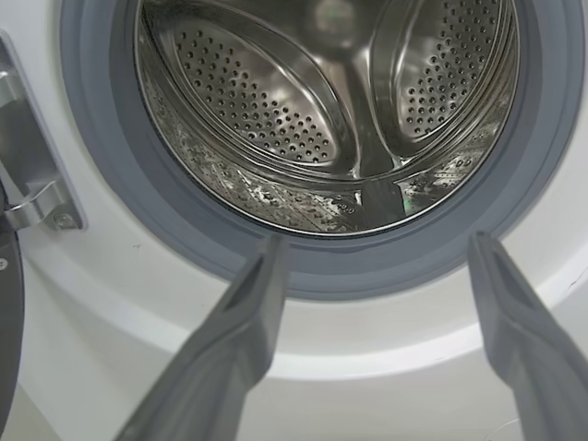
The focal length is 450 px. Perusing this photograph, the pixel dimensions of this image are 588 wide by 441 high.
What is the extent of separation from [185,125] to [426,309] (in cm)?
46.4

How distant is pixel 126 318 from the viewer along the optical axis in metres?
0.40

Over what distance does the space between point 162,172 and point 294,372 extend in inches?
8.17

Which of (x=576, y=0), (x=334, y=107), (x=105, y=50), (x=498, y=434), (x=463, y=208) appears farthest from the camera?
(x=334, y=107)

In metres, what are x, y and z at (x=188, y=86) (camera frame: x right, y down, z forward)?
(-0.152, -0.198, 0.708)

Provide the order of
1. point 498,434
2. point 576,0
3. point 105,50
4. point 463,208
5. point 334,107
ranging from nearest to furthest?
point 576,0 < point 105,50 < point 463,208 < point 498,434 < point 334,107

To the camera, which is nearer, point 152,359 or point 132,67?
point 132,67

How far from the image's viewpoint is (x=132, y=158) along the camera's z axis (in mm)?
338

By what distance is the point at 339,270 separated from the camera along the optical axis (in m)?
0.39

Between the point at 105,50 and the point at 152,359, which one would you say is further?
the point at 152,359

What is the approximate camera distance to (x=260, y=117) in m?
0.73

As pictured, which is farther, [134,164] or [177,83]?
[177,83]

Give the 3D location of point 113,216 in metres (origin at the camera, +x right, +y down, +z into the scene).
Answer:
(-0.131, -0.003, 0.366)

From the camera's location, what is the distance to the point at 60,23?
0.966 ft

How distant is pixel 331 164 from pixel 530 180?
0.46 meters

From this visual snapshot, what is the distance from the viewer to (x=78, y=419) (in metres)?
0.48

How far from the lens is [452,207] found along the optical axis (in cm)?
39.7

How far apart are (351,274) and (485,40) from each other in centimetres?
45.9

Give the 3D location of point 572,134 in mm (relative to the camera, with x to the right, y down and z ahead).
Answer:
(198, -63, 294)

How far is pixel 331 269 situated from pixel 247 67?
16.09 inches

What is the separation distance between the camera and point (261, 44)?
2.152ft

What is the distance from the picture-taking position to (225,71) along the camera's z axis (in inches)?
27.41

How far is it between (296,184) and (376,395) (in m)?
0.40
